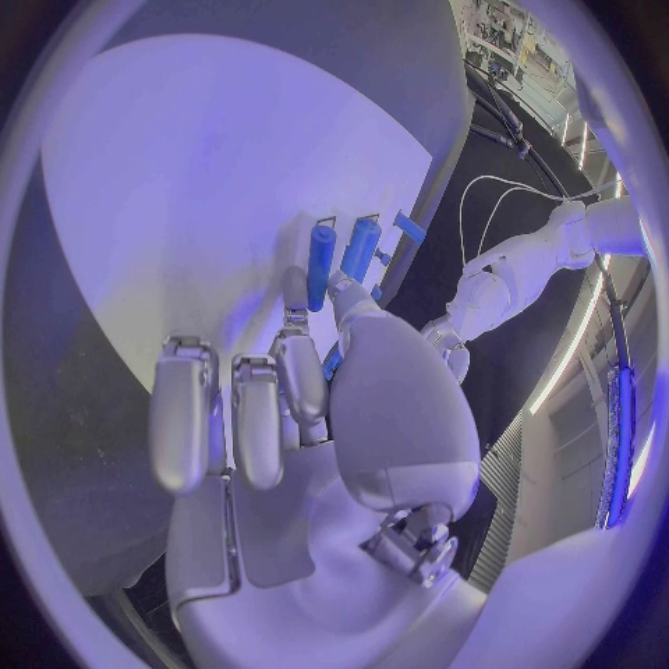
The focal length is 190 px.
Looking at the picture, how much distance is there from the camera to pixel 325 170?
10.1 centimetres

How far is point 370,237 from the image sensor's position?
0.136m

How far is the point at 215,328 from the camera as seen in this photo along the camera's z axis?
0.100 meters

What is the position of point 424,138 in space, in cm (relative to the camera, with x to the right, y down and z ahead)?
(13.0, -21.0, 18.1)

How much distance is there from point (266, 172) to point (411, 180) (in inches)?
9.21

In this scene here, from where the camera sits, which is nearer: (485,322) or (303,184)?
(303,184)

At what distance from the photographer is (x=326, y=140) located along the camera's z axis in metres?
0.087

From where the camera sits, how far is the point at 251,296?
0.112 meters

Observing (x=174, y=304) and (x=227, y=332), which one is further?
(x=227, y=332)

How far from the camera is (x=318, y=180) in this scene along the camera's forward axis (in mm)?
102

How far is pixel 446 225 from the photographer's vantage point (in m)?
0.565

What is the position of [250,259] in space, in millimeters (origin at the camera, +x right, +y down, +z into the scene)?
(-43, -33, 96)

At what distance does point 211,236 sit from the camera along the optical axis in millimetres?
70

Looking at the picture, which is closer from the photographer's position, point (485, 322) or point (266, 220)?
point (266, 220)

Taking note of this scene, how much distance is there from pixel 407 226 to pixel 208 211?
0.763 feet

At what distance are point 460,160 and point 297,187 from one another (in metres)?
0.718

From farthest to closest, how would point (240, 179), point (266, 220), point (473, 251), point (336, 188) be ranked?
point (473, 251), point (336, 188), point (266, 220), point (240, 179)

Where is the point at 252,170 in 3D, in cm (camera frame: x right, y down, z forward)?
(-3.3, -5.8, 6.8)

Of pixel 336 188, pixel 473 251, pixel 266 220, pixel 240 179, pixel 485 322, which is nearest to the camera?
pixel 240 179

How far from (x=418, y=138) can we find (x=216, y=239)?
247mm

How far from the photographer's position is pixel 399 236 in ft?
0.990

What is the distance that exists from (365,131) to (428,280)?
69.5 centimetres
